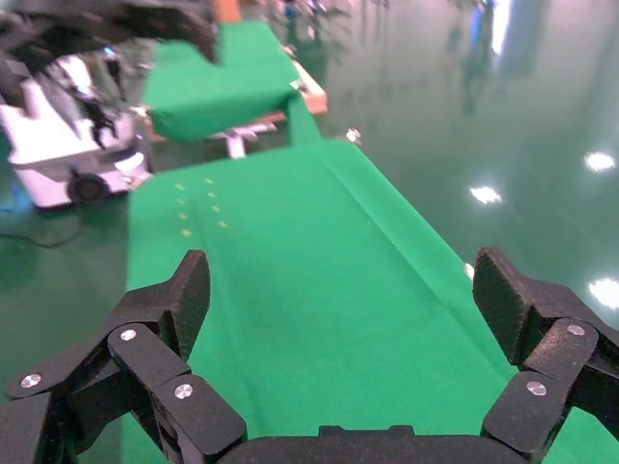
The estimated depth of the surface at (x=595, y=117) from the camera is 2.3 m.
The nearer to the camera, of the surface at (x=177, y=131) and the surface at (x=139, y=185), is the surface at (x=139, y=185).
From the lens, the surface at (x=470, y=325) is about 0.6 m away.
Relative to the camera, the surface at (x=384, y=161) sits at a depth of 2.2 m.
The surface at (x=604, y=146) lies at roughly 2.0 m from the camera.
